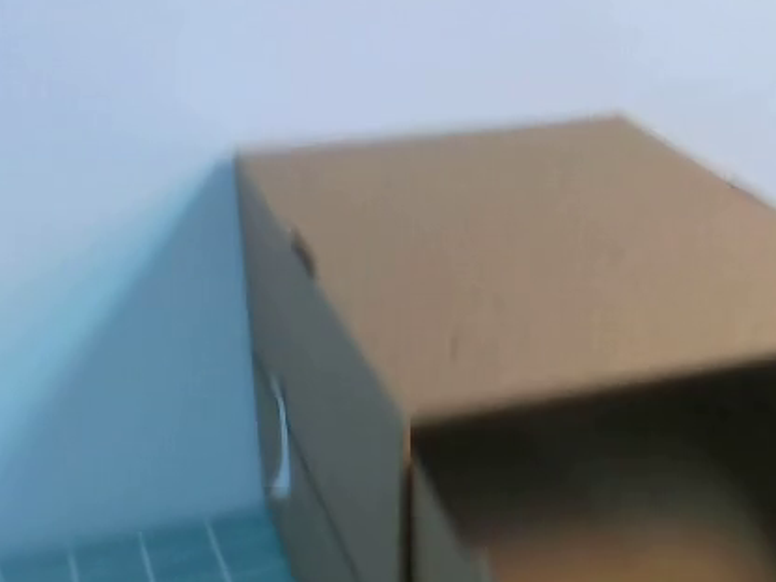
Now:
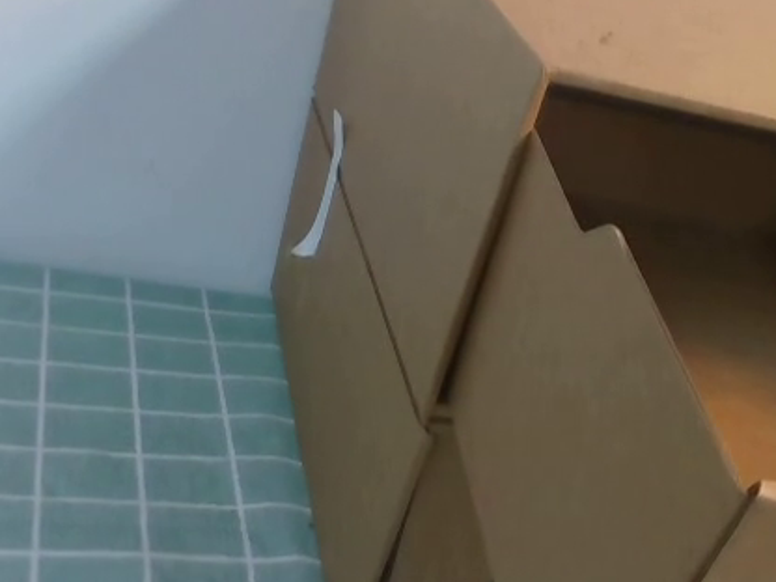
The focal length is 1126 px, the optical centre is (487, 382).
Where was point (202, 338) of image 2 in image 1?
[217, 574]
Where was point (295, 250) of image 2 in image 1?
[274, 484]
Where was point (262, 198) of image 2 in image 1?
[234, 435]
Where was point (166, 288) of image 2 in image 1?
[175, 531]
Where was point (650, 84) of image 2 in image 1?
[493, 390]
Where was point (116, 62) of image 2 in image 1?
[77, 374]
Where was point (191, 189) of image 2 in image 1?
[171, 448]
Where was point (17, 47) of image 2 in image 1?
out of view
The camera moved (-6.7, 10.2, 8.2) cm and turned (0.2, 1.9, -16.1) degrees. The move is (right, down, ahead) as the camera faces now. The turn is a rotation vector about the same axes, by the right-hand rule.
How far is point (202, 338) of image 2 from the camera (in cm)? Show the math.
Same point in image 1: (217, 574)
Lens distortion: small
Corrected for the turn = (217, 574) rotated by (-0.2, -1.9, 16.1) degrees = (134, 491)
Shift in y = 491 - 338 = 153 px
Pixels from centre = 491 - 382 = 109 px
Depth = (focal length · move down - pixels from centre · move ahead) / shift = (1126 · 10.2 - 109 · 8.2) / 153 = (11485.2 - 893.8) / 153 = 10591.4 / 153 = 69.2 cm
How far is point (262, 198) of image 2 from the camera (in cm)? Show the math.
Same point in image 1: (234, 435)
Lens distortion: small
Corrected for the turn = (234, 435) rotated by (-0.2, -1.9, 16.1) degrees = (190, 361)
Shift in y = 361 - 198 = 163 px
Pixels from centre = 361 - 382 = -21 px
Depth = (focal length · move down - pixels from centre · move ahead) / shift = (1126 · 10.2 - (-21) · 8.2) / 163 = (11485.2 - (-172.2)) / 163 = 11657.4 / 163 = 71.5 cm
